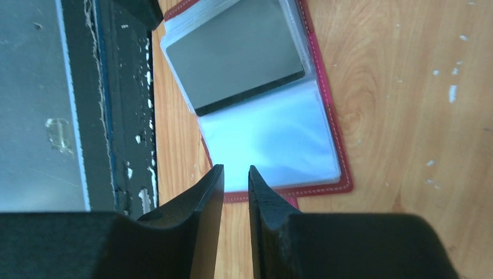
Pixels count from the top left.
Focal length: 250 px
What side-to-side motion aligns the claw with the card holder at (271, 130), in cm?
2.3 cm to the right.

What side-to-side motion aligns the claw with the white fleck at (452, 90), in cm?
11.2 cm to the right.

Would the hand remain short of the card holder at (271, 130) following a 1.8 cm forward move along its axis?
Yes.

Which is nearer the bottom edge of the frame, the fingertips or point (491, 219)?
Point (491, 219).

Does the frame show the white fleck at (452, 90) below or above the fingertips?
Above.

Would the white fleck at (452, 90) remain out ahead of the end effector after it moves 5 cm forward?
No.

